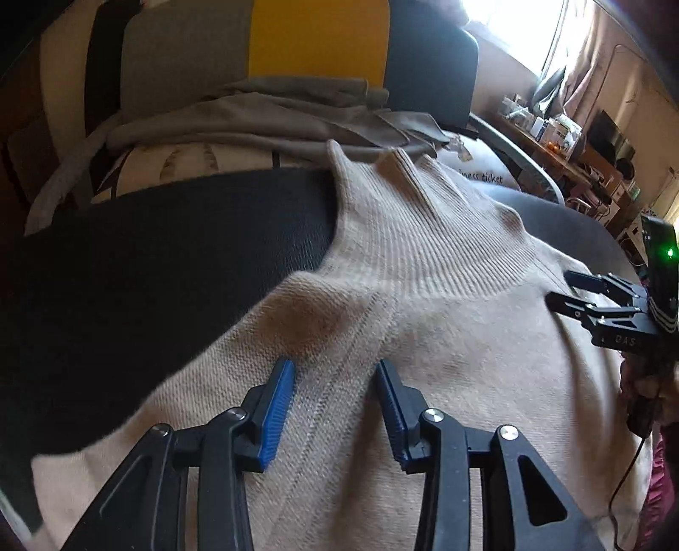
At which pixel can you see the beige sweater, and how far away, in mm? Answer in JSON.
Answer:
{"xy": [425, 339], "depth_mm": 150}

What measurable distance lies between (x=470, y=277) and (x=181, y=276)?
0.21 meters

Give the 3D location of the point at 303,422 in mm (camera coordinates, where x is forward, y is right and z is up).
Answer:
(117, -16, -64)

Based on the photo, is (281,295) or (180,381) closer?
(180,381)

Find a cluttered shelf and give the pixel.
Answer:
(565, 136)

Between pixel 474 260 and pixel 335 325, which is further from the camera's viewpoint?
pixel 474 260

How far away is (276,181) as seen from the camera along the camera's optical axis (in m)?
0.23

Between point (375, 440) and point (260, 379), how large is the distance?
0.07m

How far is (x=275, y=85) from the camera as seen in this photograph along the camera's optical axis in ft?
1.55

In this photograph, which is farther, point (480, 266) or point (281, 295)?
point (480, 266)

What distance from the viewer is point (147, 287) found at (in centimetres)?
14.7

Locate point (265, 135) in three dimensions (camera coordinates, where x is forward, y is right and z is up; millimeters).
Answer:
(439, -137, 315)

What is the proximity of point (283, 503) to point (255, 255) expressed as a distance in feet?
0.51

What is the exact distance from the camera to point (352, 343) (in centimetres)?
14.2

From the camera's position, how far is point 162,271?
156 millimetres

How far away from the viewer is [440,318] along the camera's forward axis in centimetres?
16.0

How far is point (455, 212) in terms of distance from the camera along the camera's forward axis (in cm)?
23.0

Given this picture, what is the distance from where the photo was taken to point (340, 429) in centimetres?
11.8

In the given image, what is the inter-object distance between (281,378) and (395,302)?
86mm
